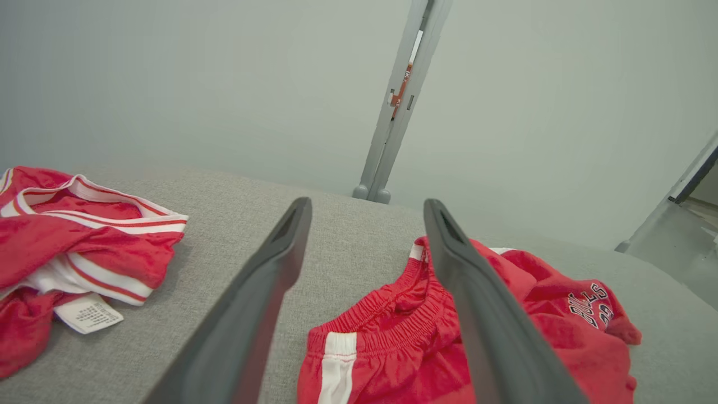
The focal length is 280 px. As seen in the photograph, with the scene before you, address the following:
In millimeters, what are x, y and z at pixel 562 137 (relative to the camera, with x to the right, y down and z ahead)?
(551, -152, 729)

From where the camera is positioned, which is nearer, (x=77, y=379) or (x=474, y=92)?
(x=77, y=379)

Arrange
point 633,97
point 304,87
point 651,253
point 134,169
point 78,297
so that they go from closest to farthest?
point 78,297 < point 134,169 < point 304,87 < point 633,97 < point 651,253

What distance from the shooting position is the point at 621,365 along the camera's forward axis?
19.5 centimetres

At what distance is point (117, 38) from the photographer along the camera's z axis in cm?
53.3

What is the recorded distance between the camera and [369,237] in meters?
0.333

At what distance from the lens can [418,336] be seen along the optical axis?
19.6 cm

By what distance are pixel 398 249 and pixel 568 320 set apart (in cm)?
16.9

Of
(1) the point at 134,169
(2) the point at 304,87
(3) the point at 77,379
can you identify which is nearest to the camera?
(3) the point at 77,379

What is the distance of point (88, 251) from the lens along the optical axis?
0.565ft

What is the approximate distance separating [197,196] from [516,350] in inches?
13.83

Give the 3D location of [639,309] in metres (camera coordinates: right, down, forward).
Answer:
(0.382, 0.159, 0.354)

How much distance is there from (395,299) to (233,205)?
21.6 centimetres

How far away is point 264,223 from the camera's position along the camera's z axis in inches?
12.06

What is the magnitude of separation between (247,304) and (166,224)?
8.04 inches

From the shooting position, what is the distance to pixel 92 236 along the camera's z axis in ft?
0.577

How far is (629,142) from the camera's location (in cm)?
75.4

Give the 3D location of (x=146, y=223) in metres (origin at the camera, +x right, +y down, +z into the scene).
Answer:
(-0.170, 0.024, 0.214)

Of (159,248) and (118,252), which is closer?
(118,252)

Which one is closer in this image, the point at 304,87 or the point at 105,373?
the point at 105,373

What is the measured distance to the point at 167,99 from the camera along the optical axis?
23.68 inches

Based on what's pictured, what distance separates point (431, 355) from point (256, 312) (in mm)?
183

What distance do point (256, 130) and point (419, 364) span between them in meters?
0.612
